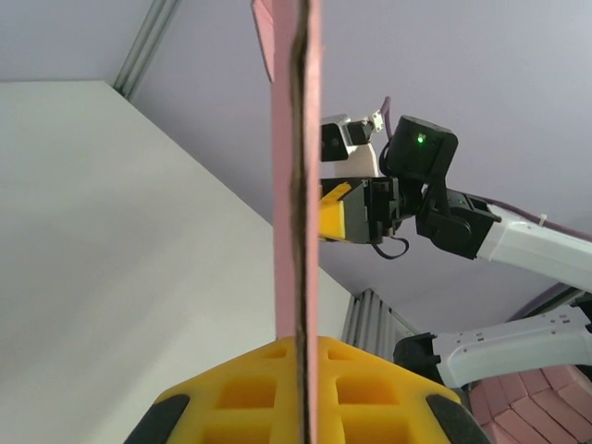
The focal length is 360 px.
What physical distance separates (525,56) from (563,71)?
6.8 centimetres

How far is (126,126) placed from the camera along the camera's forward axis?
71.2cm

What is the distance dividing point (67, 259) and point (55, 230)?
4.5cm

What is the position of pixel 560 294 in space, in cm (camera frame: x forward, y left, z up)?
(76.4, -56.8, -15.4)

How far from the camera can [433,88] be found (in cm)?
67.6

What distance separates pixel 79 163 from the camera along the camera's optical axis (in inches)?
21.91

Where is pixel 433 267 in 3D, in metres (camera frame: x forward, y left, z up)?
(0.810, -0.314, -0.102)

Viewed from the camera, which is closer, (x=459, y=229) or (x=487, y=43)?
(x=459, y=229)

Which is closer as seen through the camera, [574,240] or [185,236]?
[574,240]

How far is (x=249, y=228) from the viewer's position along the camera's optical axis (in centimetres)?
74.4

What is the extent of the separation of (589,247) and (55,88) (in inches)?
33.17

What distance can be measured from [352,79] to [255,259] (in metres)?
0.395

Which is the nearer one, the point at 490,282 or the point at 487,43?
the point at 487,43

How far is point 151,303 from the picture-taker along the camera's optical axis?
1.537 feet

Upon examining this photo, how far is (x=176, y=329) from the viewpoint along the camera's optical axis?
46.7 cm

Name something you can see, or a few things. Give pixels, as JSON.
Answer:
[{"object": "paper box", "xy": [298, 185]}]

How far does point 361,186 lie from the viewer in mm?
337

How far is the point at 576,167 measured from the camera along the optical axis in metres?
0.670
